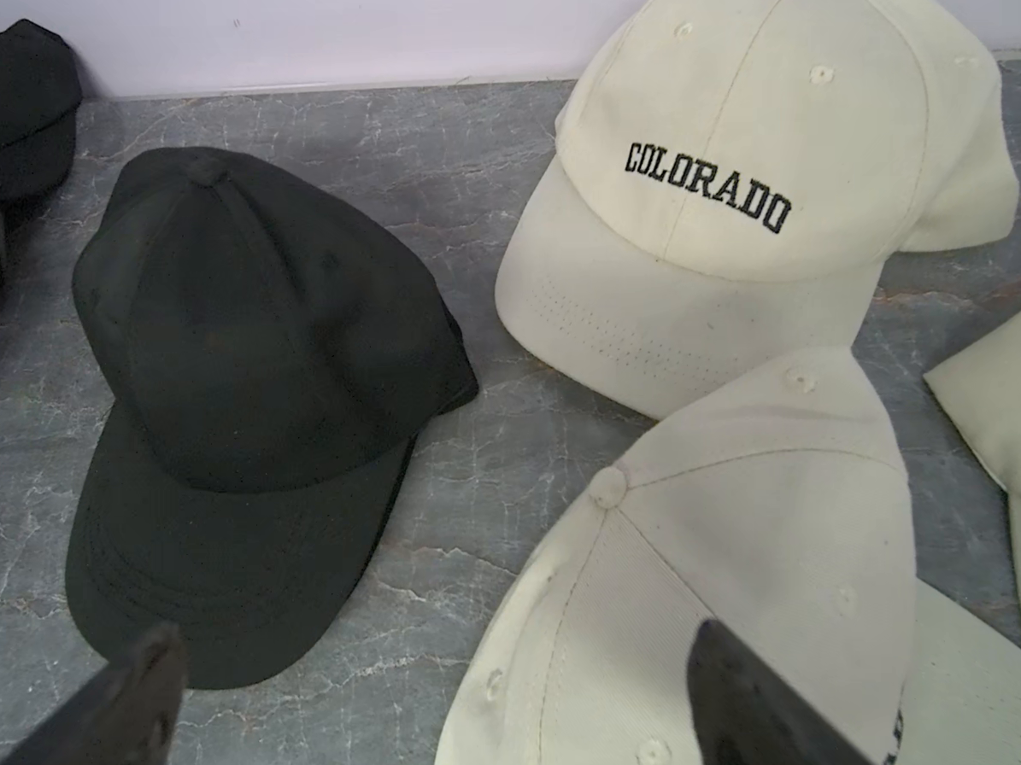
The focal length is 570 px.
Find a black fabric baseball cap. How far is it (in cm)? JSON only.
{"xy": [267, 323], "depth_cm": 23.7}
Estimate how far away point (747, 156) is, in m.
0.250
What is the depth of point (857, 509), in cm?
16.7
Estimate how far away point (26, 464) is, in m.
0.365
